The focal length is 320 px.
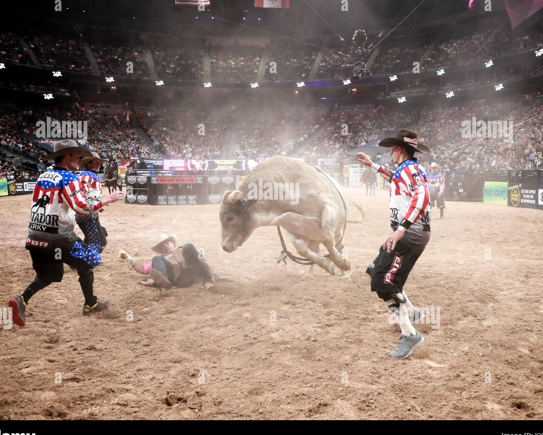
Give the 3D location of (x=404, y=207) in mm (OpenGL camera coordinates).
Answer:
(1432, 109, -3393)

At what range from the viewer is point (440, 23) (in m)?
38.3

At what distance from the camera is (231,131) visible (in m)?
42.6

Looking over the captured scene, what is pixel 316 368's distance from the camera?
3.11 meters

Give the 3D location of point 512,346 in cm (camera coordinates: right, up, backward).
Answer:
(263, -141, -344)

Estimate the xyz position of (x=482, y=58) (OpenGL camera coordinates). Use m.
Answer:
(21.83, 16.39, -32.35)

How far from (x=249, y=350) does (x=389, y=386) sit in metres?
1.47

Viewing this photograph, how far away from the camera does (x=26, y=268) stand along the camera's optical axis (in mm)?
6225

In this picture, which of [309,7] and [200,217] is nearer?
[200,217]

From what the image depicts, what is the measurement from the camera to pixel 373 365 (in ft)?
10.3

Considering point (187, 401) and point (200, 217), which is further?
point (200, 217)

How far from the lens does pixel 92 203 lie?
3.88 m

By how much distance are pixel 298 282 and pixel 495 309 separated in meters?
2.96

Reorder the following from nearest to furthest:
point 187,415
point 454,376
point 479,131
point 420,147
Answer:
point 187,415 < point 454,376 < point 420,147 < point 479,131

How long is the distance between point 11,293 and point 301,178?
16.0 feet

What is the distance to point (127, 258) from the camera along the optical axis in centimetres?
488

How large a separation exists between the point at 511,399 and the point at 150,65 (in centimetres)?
4664

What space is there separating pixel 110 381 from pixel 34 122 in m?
41.6

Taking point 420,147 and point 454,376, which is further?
point 420,147

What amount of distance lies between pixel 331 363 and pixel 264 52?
48837 millimetres

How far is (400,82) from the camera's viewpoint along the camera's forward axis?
39692 mm

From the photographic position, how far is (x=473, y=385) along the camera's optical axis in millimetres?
2792

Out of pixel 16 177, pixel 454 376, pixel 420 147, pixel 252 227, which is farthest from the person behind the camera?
pixel 16 177
